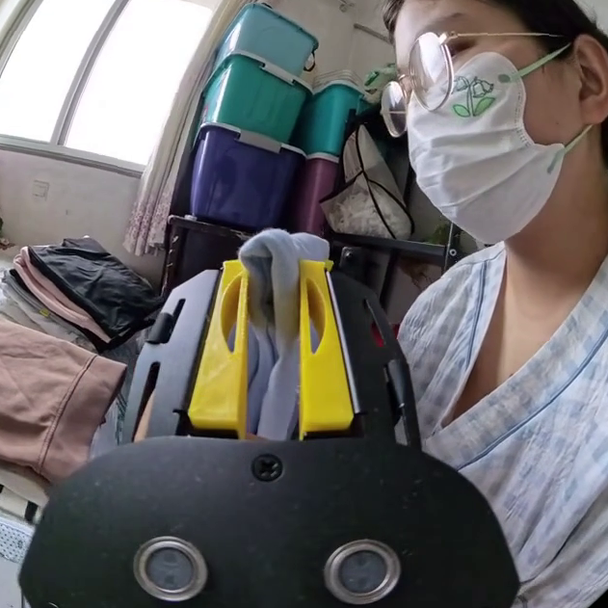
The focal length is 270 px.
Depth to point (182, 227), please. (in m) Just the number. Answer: 0.801
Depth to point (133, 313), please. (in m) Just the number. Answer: 0.618
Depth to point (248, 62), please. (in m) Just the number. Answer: 0.712
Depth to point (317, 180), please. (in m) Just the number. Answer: 0.960
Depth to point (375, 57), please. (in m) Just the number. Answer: 1.183
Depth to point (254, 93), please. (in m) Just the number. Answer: 0.786
